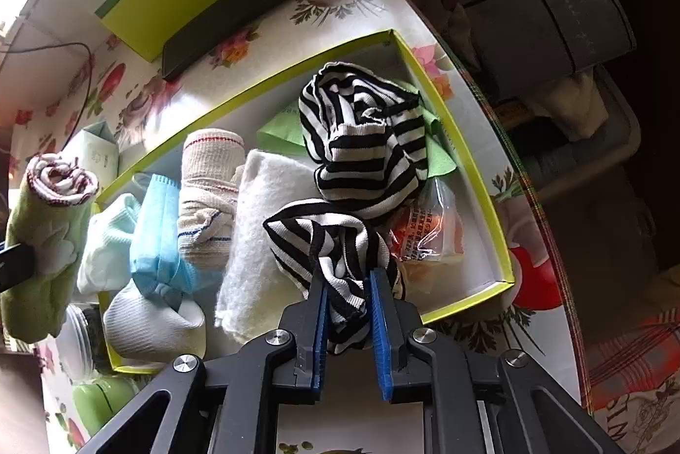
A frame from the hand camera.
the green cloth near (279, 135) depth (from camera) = 18.1 cm.
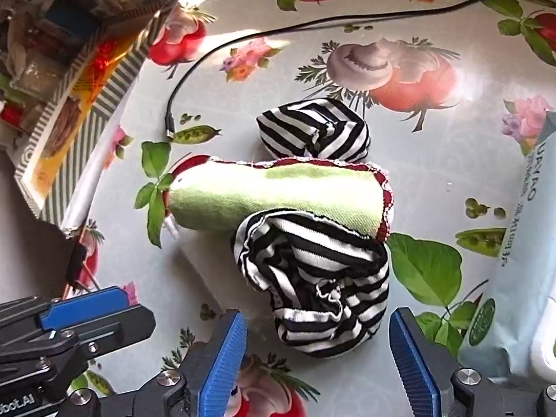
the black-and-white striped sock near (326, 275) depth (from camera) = 14.0 cm.
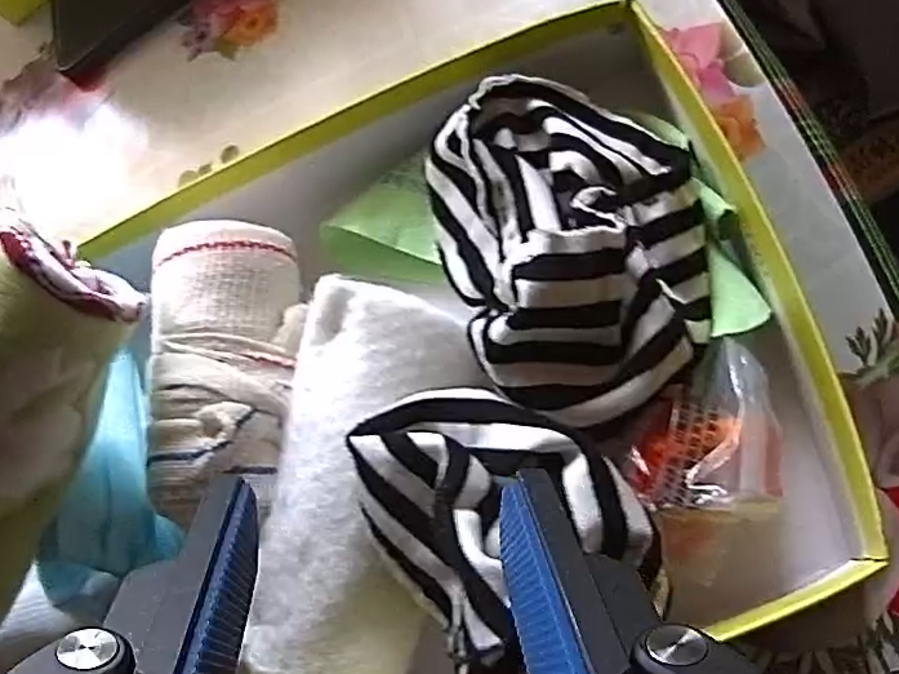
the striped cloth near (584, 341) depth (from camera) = 15.6 cm.
